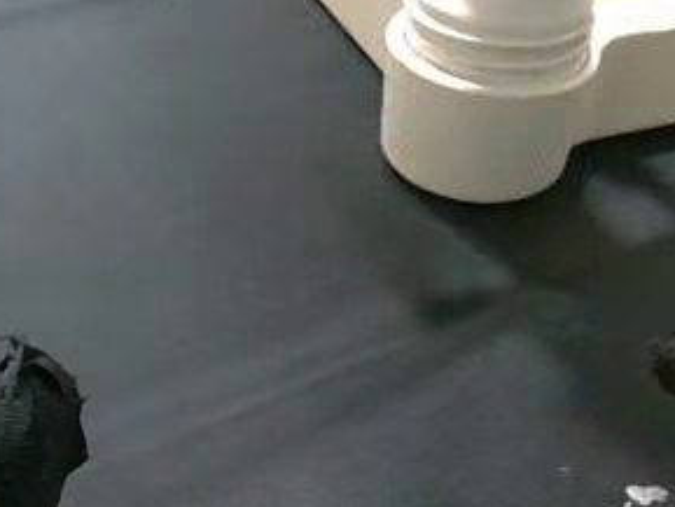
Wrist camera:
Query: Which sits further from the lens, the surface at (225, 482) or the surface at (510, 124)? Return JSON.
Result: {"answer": "surface at (510, 124)"}
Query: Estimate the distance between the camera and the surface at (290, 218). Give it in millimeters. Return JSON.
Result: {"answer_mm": 235}
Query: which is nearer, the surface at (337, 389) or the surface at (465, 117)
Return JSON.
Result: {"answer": "surface at (337, 389)"}
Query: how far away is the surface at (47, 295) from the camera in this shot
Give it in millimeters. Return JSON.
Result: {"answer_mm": 209}
